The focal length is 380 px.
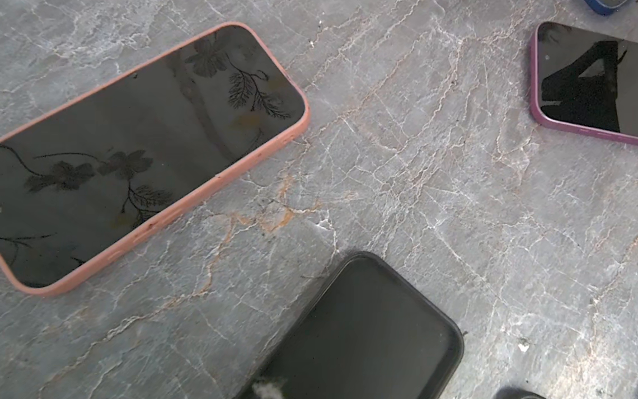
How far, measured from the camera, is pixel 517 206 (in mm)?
197

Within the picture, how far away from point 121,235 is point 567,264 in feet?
0.745

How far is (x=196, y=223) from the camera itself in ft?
0.684

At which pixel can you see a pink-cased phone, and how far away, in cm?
(129, 158), 21.0 cm

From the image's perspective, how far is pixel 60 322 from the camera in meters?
0.200

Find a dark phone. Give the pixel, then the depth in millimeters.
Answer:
[356, 367], 178 millimeters

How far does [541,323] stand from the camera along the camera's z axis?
0.178 metres

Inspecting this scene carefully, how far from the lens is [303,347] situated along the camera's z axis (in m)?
0.182

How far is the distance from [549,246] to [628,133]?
0.294 feet

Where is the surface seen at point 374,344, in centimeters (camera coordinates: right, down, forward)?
(2.8, 6.6, 18.0)

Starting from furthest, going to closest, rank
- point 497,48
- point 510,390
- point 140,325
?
point 497,48 → point 140,325 → point 510,390

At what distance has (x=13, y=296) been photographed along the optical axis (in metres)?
0.205

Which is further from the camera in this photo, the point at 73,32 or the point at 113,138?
the point at 73,32

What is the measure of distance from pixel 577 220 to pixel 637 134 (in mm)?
70

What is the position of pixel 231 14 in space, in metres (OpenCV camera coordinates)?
(-0.049, -0.104, 0.247)

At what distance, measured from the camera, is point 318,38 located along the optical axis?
0.239 metres

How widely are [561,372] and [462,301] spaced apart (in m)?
0.062

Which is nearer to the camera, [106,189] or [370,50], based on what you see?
[106,189]

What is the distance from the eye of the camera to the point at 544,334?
17.6 centimetres
